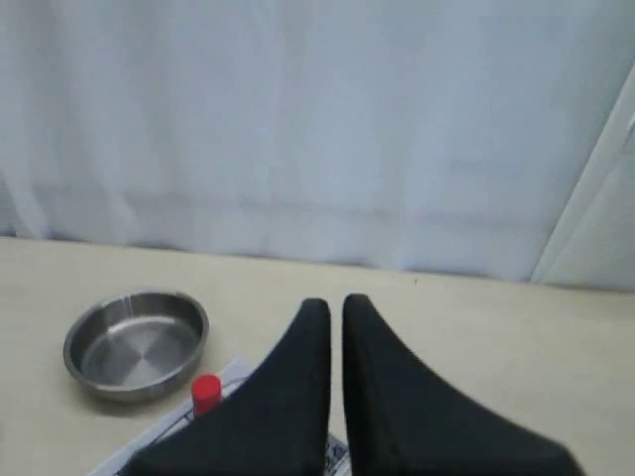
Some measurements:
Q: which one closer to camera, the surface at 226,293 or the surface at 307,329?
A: surface at 307,329
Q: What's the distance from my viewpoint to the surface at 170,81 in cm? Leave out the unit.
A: 71.6
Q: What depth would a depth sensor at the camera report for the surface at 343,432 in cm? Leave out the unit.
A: 59.3
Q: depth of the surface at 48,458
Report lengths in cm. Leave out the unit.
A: 54.8
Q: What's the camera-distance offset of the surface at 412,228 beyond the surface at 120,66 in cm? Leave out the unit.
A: 12.1
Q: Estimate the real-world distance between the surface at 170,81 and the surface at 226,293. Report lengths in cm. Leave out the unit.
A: 33.8
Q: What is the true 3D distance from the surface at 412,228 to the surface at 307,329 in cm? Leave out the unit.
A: 75.1
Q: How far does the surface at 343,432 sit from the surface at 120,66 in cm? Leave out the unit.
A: 58.3
